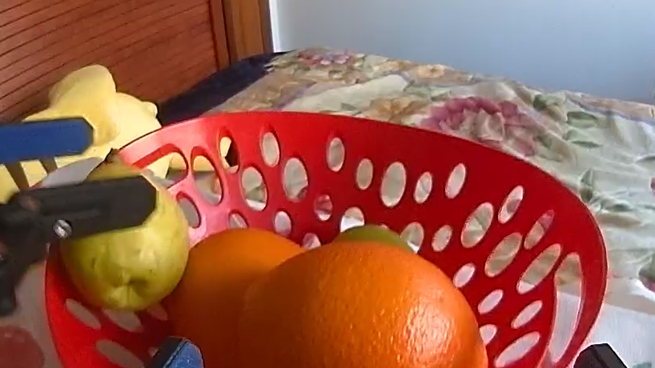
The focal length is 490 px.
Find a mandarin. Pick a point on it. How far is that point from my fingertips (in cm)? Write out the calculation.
Where the fingertips would meet: at (392, 341), depth ≈ 12.9 cm
Mandarin: at (363, 349), depth ≈ 14.5 cm
Ahead = object depth − fingertip depth = 14.5 − 12.9 = 1.6 cm
Right of the fingertips ≈ -0.9 cm
Down from the fingertips ≈ 0.7 cm
Straight-line distance = √(ahead² + right² + down²) = √(1.6² + (-0.9)² + 0.7²) = 2.0 cm
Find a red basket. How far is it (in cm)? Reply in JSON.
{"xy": [496, 222], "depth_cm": 25.9}
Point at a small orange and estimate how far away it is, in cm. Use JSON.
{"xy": [225, 262], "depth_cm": 20.6}
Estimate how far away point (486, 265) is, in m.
0.263
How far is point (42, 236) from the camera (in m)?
0.119
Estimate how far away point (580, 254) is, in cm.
19.5
